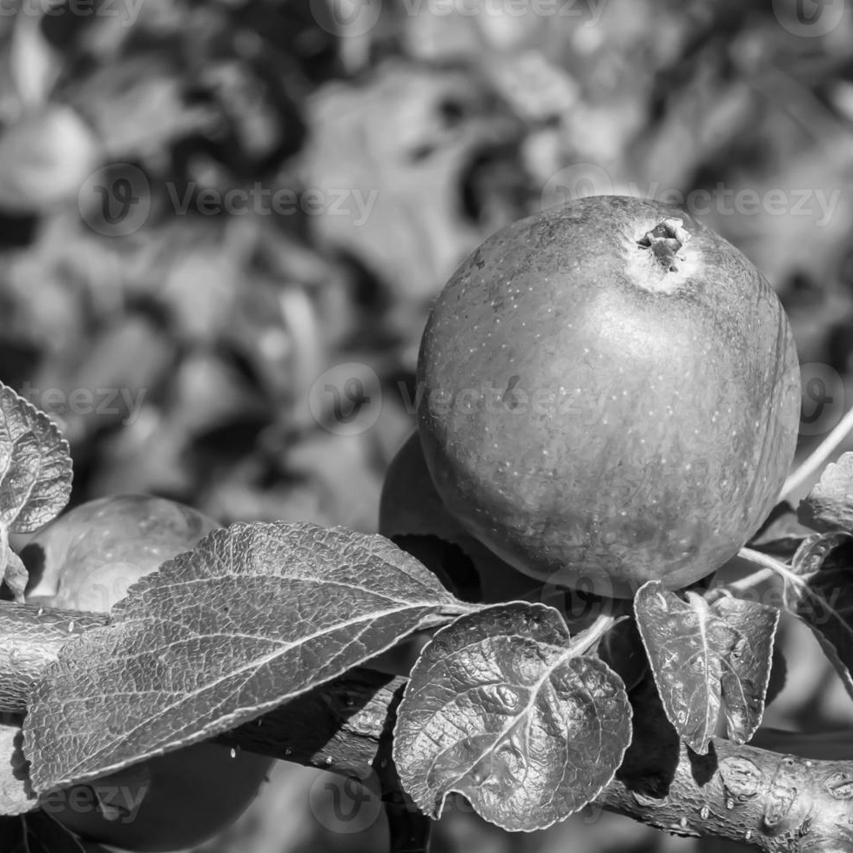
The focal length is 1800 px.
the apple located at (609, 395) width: 7.1 cm
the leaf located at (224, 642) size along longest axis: 7.5 cm
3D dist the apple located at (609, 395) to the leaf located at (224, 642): 8.0 cm
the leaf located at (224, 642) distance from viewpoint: 31.7 cm
